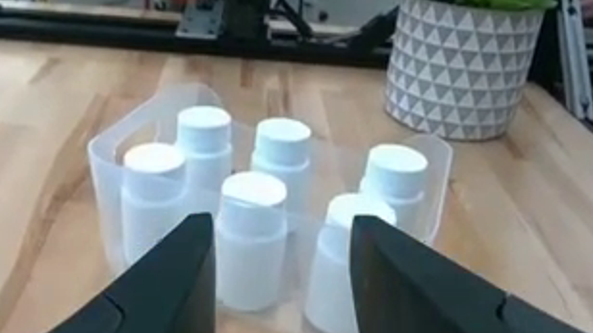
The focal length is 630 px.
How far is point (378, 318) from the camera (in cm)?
9.0
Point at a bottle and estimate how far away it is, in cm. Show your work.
Position in the image: (251, 231)
Edge pixels: (252, 172), (252, 310)
Apparent span = 310 - 172 = 138 px
True span ~ 8.0 cm
Distance from the camera = focal length * true span / apparent span = 630 * 8.0 / 138 = 36.5 cm
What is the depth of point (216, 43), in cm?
79.7
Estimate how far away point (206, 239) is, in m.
0.094
